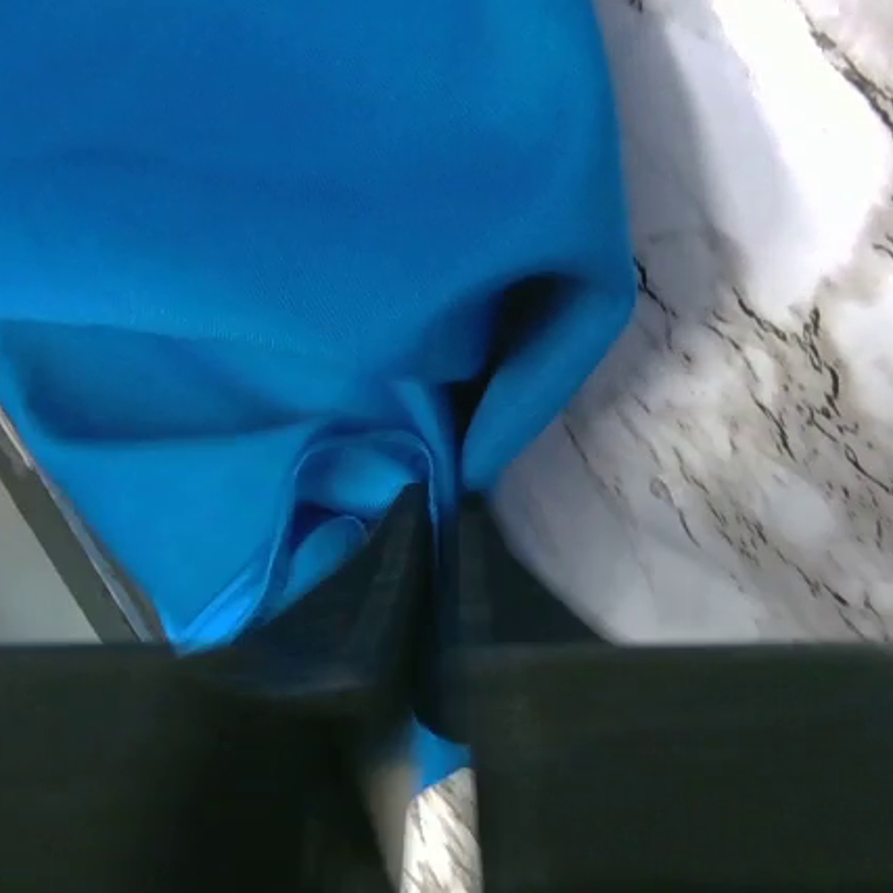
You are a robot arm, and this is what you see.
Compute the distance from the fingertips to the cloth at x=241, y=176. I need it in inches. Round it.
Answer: 3
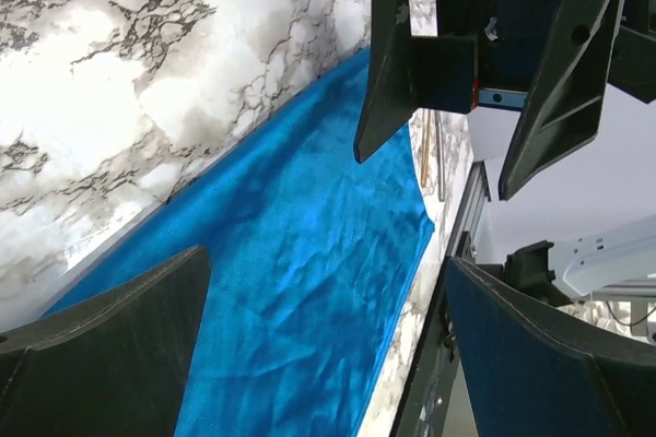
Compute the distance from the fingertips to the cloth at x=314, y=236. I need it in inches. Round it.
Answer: 6
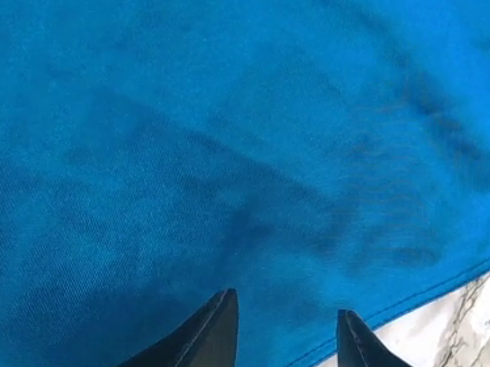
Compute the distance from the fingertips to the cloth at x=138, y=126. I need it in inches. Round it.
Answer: 3
